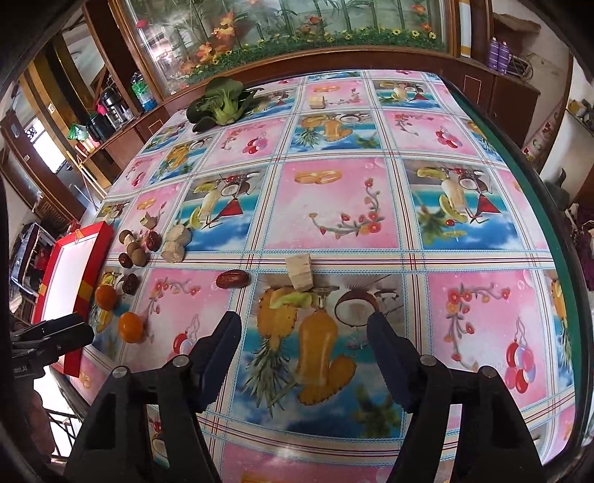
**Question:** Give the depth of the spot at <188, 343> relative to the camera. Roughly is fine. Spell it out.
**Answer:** eighteen centimetres

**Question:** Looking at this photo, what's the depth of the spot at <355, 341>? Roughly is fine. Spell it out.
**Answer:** fifteen centimetres

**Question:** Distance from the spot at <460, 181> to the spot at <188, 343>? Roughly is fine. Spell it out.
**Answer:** thirty-three centimetres

